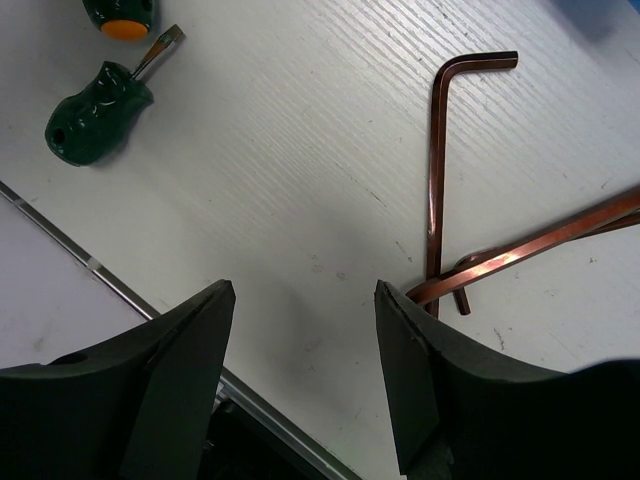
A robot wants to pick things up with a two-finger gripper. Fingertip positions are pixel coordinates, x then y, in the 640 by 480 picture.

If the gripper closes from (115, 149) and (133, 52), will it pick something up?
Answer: No

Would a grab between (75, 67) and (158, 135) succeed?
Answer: Yes

